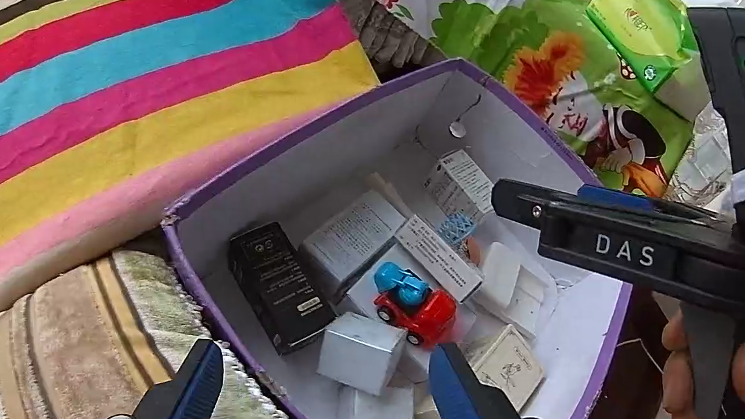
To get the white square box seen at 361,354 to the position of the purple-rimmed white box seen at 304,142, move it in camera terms 3.4 centimeters left, 12.9 centimeters up and 1.1 centimeters forward.
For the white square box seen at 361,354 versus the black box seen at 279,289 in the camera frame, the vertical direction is down.
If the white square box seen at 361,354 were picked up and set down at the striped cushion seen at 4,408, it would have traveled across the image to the left.
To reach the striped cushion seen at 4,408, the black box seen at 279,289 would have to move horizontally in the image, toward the left.
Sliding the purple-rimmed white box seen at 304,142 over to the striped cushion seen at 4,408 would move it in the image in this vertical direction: down.
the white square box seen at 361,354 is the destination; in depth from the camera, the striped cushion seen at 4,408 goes farther
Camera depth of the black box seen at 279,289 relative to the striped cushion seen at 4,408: farther.
